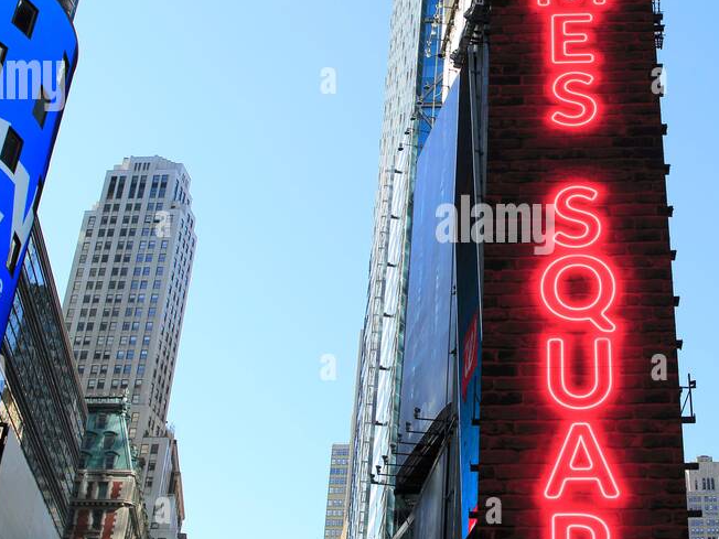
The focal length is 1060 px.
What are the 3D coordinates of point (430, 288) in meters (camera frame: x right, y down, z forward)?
(3.87, 1.01, 56.75)

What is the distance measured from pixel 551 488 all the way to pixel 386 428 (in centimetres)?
5607

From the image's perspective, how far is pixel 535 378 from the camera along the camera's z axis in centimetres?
1687

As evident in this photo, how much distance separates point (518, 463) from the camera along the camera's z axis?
16.2 meters

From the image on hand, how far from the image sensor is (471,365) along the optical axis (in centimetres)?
3529

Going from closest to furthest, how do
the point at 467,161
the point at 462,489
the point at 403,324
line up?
the point at 462,489 → the point at 467,161 → the point at 403,324

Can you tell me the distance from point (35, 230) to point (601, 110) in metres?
50.1

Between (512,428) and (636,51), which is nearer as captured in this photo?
(512,428)

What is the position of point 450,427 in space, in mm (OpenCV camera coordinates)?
(3608, 6198, 41464)

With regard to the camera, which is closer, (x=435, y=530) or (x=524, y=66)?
(x=524, y=66)

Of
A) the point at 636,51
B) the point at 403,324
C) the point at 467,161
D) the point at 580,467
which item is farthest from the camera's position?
the point at 403,324

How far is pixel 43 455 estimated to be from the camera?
75591mm

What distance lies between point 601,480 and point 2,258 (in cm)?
3177

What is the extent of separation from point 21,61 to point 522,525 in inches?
1384

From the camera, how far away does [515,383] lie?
16.9m

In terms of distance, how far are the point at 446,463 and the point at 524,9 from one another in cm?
2511

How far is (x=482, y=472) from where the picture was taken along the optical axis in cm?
1620

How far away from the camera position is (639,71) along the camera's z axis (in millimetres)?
19724

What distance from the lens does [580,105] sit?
19.6 m

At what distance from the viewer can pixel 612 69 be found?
19850mm

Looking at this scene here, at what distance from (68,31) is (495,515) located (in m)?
39.0

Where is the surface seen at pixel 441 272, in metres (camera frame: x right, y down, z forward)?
(4.15, 0.17, 52.81)

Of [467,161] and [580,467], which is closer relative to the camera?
[580,467]
